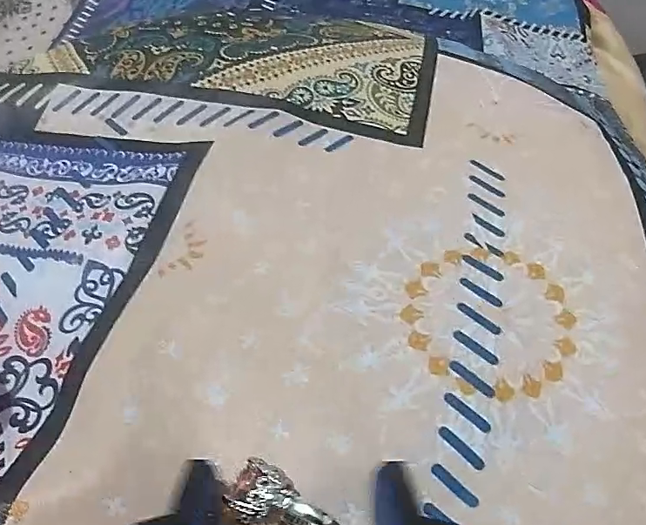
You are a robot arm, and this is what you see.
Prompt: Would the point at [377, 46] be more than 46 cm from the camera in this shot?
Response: No.

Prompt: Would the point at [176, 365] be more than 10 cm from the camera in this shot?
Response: Yes.

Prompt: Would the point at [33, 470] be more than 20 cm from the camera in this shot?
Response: No.

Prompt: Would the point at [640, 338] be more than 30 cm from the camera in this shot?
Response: No.

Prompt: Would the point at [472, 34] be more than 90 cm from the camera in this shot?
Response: No.

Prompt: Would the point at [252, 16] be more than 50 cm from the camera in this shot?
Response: No.

